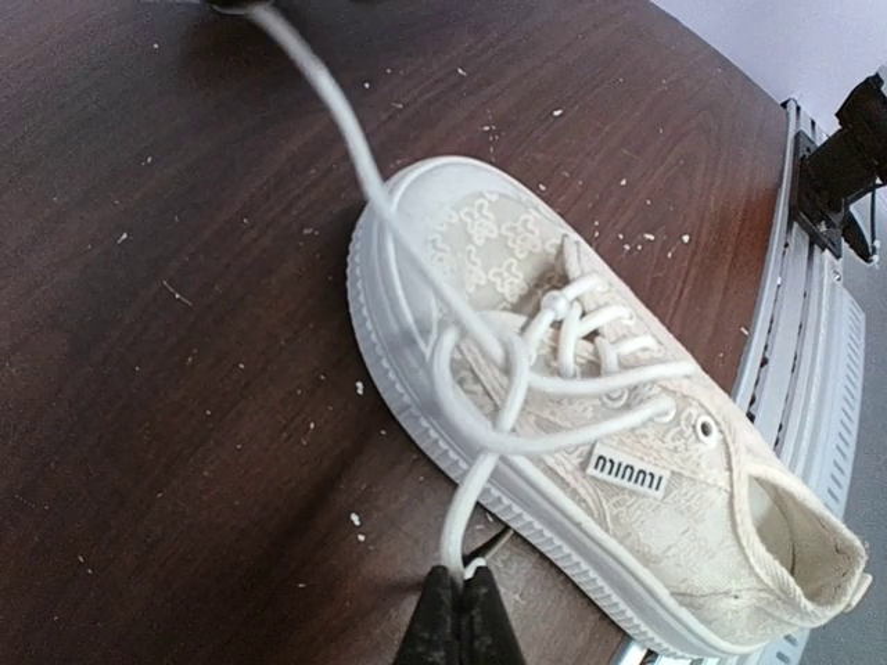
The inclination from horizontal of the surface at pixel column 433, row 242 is 11°.
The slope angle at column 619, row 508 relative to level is 46°.
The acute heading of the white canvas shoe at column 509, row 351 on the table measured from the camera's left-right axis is 53°.
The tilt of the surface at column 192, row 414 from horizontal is 0°.
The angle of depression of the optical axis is 63°.
